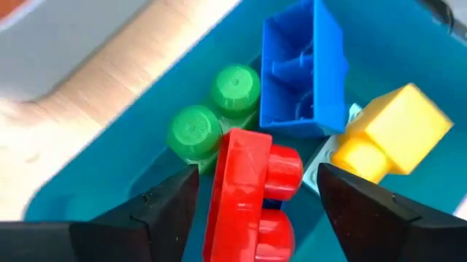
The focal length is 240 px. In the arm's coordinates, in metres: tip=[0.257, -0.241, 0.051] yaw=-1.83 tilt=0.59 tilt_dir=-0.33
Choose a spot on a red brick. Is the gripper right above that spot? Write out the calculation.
Red brick: at (251, 190)
Going straight down, the gripper lands at: (256, 173)
Gap right in the image ≈ -0.003 m
Gap up in the image ≈ -0.008 m
Image right, in the arm's axes = (cos(yaw), sin(yaw)) = (cos(-1.83), sin(-1.83)) = (-0.256, -0.967)
Image up, in the arm's axes = (-sin(yaw), cos(yaw)) = (0.967, -0.256)
Move = gap right × image right + gap up × image up = -0.003 × (-0.256, -0.967) + (-0.008) × (0.967, -0.256) = (-0.007, 0.005) m
New position = tip + move = (0.257, -0.241) + (-0.007, 0.005) = (0.250, -0.236) m
Distance to move = √((-0.007)² + 0.005²) = 0.009 m
Lined up (within 0.02 m)? 0.009 < 0.02, so yes
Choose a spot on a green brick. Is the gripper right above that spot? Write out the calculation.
Green brick: at (211, 119)
Going straight down, the gripper lands at: (256, 173)
Gap right in the image ≈ -0.021 m
Gap up in the image ≈ 0.028 m
Image right, in the arm's axes = (cos(yaw), sin(yaw)) = (cos(-1.83), sin(-1.83)) = (-0.256, -0.967)
Image up, in the arm's axes = (-sin(yaw), cos(yaw)) = (0.967, -0.256)
Move = gap right × image right + gap up × image up = -0.021 × (-0.256, -0.967) + 0.028 × (0.967, -0.256) = (0.032, 0.013) m
New position = tip + move = (0.257, -0.241) + (0.032, 0.013) = (0.289, -0.228) m
Distance to move = √(0.032² + 0.013²) = 0.035 m
Lined up (within 0.02 m)? 0.035 ≥ 0.02, so no
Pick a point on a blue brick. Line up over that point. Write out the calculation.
Blue brick: at (299, 73)
Going straight down, the gripper lands at: (256, 173)
Gap right in the image ≈ 0.024 m
Gap up in the image ≈ 0.052 m
Image right, in the arm's axes = (cos(yaw), sin(yaw)) = (cos(-1.83), sin(-1.83)) = (-0.256, -0.967)
Image up, in the arm's axes = (-sin(yaw), cos(yaw)) = (0.967, -0.256)
Move = gap right × image right + gap up × image up = 0.024 × (-0.256, -0.967) + 0.052 × (0.967, -0.256) = (0.044, -0.037) m
New position = tip + move = (0.257, -0.241) + (0.044, -0.037) = (0.301, -0.278) m
Distance to move = √(0.044² + (-0.037)²) = 0.057 m
Lined up before moving (within 0.02 m)? 0.057 ≥ 0.02, so no
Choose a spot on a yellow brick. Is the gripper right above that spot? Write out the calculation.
Yellow brick: at (390, 135)
Going straight down, the gripper lands at: (256, 173)
Gap right in the image ≈ 0.065 m
Gap up in the image ≈ 0.018 m
Image right, in the arm's axes = (cos(yaw), sin(yaw)) = (cos(-1.83), sin(-1.83)) = (-0.256, -0.967)
Image up, in the arm's axes = (-sin(yaw), cos(yaw)) = (0.967, -0.256)
Move = gap right × image right + gap up × image up = 0.065 × (-0.256, -0.967) + 0.018 × (0.967, -0.256) = (0.001, -0.067) m
New position = tip + move = (0.257, -0.241) + (0.001, -0.067) = (0.258, -0.308) m
Distance to move = √(0.001² + (-0.067)²) = 0.067 m
Lined up (within 0.02 m)? 0.067 ≥ 0.02, so no
